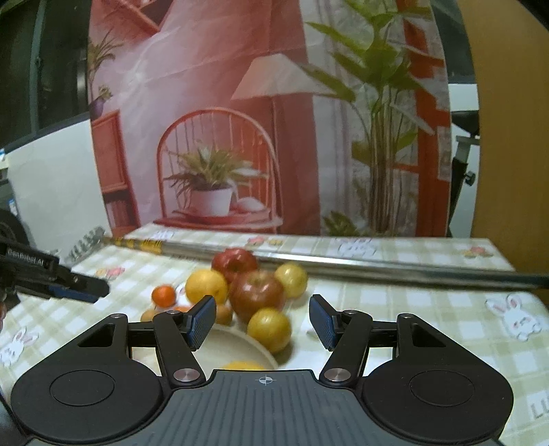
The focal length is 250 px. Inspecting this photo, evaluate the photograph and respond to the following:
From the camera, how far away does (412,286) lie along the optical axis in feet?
1.06

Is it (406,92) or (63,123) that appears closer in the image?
(406,92)

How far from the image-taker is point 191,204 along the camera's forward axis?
831 millimetres

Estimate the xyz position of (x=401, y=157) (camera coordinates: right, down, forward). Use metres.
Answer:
(0.377, -0.219, 0.594)

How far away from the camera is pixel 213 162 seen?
751 mm

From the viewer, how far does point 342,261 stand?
14.56 inches

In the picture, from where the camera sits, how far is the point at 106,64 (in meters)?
0.68

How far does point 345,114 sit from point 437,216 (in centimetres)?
39.4

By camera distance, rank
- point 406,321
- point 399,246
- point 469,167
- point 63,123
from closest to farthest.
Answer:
point 406,321, point 399,246, point 469,167, point 63,123

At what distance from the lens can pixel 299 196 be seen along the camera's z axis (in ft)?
2.39

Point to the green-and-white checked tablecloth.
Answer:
(411,308)

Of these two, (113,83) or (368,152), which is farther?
(113,83)

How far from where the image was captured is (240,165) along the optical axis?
73.4 centimetres

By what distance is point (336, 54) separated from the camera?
532 mm

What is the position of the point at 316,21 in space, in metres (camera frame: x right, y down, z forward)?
(0.149, -0.595, 0.499)

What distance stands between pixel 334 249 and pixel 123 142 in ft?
2.67

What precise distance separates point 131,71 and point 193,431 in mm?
1010

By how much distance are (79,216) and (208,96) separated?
1052 millimetres
